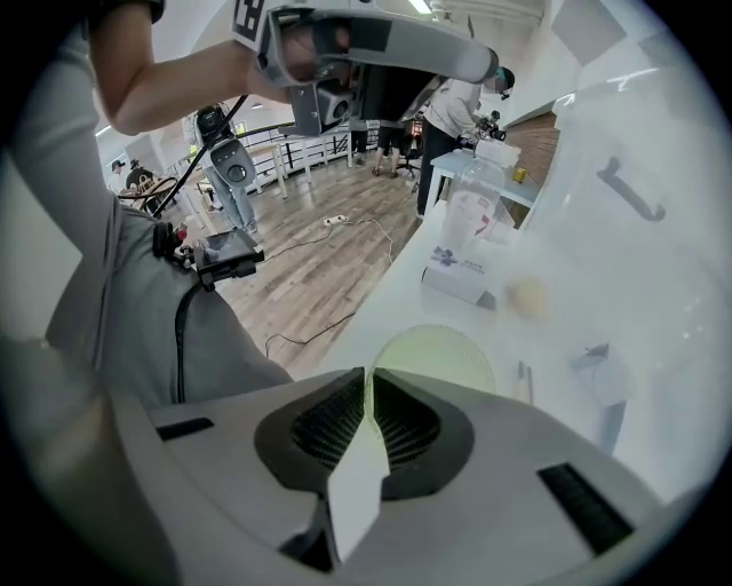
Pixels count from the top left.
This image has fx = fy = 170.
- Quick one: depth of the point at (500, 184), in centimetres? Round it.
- 18 cm
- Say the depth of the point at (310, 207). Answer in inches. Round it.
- 74 in
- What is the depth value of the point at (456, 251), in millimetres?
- 249 mm
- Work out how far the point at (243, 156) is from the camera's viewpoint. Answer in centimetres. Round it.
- 118 cm
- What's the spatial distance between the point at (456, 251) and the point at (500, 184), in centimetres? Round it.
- 12 cm
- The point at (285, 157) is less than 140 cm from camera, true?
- no
